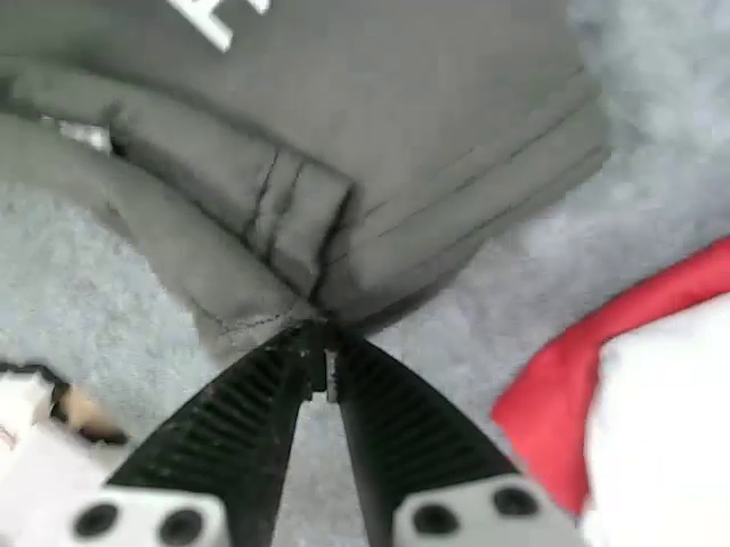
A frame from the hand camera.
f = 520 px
**Question:** Straight-line distance, the surface at [675, 385] to the surface at [322, 27] (cm)? Roughly is fine. Answer in JSON.
**Answer:** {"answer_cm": 14}

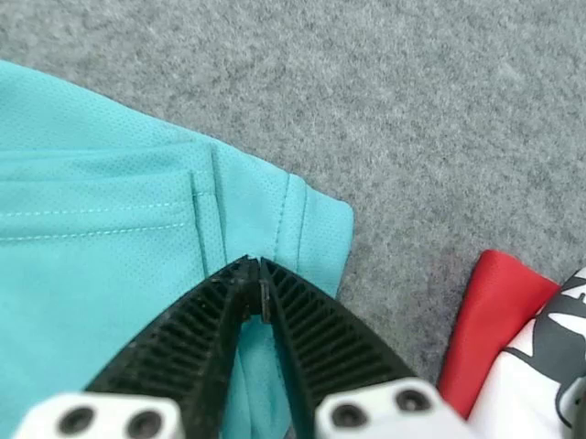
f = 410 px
**Question:** Straight-line distance, the surface at [65, 158] to the surface at [560, 312] (cm)? Roughly is fine. Answer in JSON.
**Answer:** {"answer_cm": 19}

